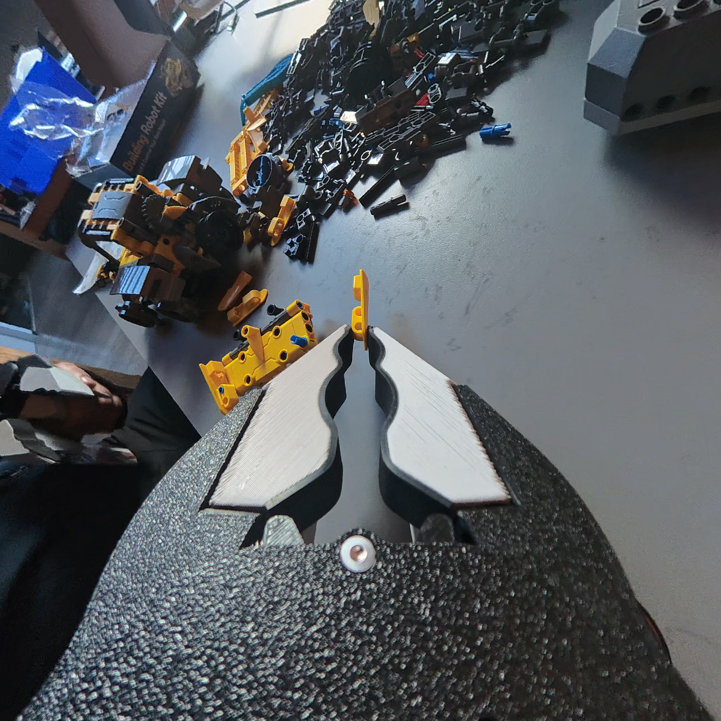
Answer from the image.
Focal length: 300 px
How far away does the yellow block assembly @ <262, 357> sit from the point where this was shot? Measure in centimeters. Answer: 18.0 centimeters, roughly.
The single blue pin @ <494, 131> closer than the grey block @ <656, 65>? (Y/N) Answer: N
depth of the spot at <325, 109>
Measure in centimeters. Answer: Around 25.1 centimeters.
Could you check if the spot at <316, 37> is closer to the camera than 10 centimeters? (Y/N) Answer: N
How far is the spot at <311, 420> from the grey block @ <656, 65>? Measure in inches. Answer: Approximately 6.1 inches.
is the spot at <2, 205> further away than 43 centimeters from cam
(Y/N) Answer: Y
